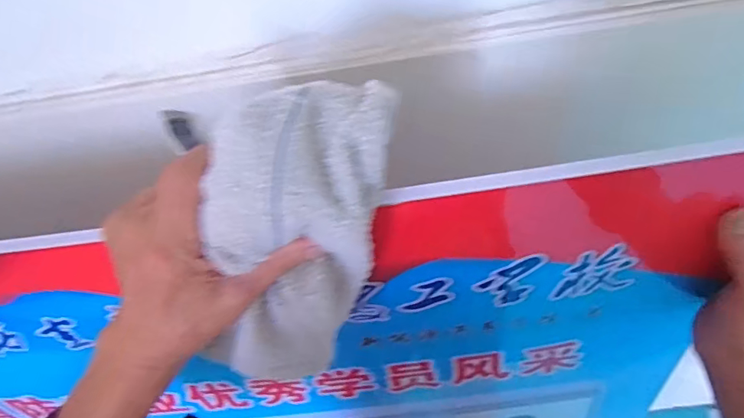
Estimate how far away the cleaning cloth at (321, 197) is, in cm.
28.0
